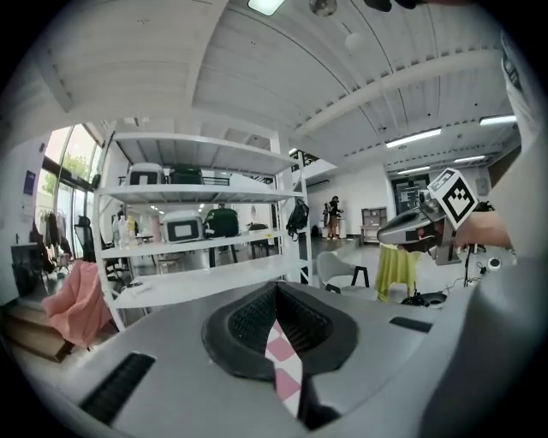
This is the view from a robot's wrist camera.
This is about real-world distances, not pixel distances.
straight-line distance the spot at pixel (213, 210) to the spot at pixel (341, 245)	3.37 m
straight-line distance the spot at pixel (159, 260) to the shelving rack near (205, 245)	1.44 m
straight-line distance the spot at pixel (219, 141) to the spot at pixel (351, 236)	4.80 m
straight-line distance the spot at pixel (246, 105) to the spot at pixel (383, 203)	4.50 m
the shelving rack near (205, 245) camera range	0.89 m
